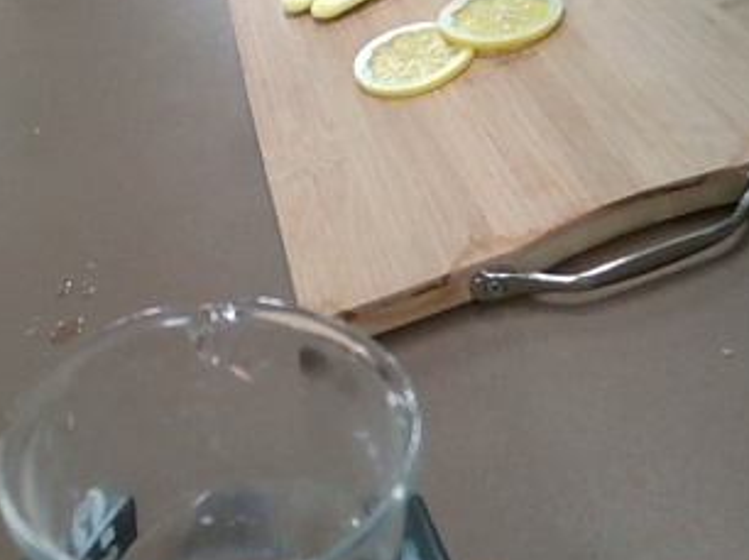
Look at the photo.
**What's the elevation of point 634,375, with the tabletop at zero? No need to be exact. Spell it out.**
zero millimetres

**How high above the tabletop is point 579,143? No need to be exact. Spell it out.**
seventeen millimetres

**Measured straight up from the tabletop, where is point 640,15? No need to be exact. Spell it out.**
sixteen millimetres

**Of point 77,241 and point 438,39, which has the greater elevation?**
point 438,39

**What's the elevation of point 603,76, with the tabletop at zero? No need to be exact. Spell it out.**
seventeen millimetres

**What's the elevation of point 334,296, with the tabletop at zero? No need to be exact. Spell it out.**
eighteen millimetres

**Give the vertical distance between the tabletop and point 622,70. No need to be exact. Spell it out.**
seventeen millimetres

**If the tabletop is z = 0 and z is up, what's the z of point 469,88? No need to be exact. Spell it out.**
seventeen millimetres

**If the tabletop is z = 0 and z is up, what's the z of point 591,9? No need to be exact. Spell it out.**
seventeen millimetres

